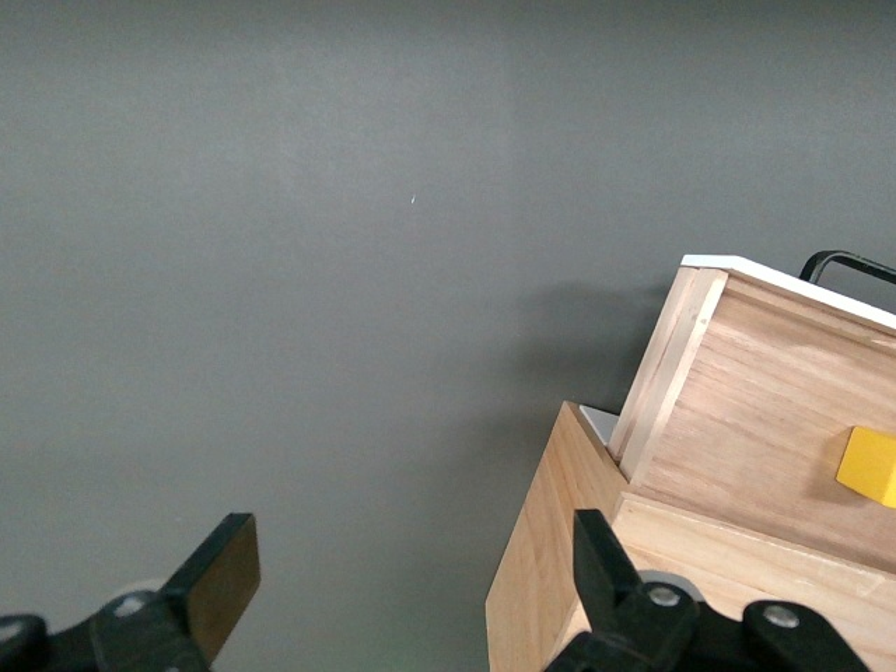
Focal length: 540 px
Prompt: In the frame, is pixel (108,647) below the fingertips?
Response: Yes.

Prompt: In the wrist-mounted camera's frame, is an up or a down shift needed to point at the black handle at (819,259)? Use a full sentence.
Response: Judging by the wrist camera, the tool tip reaches alignment with the black handle at (819,259) by moving up.

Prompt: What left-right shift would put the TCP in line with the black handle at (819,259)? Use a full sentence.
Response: Measured left/right from the fingertips, the black handle at (819,259) sits 27.5 cm to the right.

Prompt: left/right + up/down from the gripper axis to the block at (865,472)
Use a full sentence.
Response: The in-plane displacement from the gripper axis to the block at (865,472) amounts to 33.1 cm to the right and 6.1 cm down.

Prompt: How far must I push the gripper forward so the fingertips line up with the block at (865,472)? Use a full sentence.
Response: The fingertips would come level with the block at (865,472) after a forward move of 25.0 cm.

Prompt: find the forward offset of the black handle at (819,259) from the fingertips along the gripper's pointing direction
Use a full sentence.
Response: Along where the gripper points, the separation between its tips and the black handle at (819,259) is 23.5 cm.

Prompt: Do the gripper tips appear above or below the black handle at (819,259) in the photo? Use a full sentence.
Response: In the photo, the gripper tips are below the black handle at (819,259).

